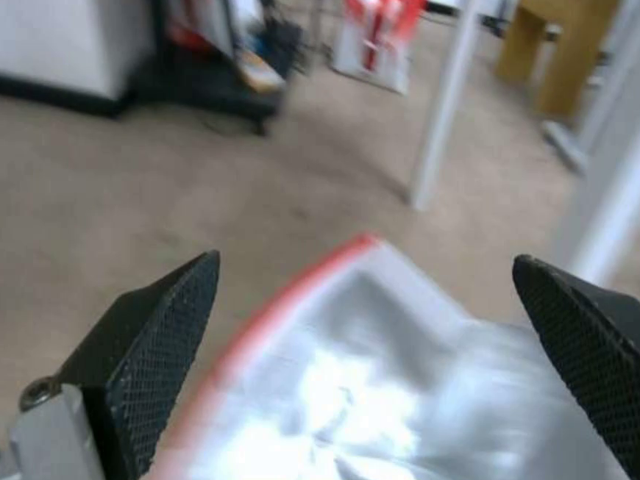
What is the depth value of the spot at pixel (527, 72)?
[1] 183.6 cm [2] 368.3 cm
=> 1
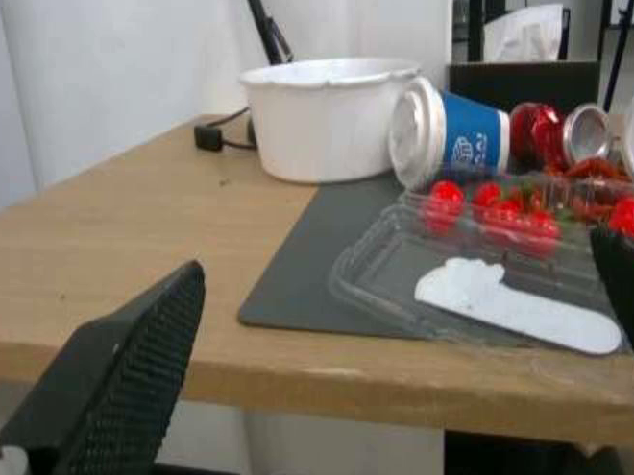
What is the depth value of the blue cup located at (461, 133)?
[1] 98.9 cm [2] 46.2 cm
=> 2
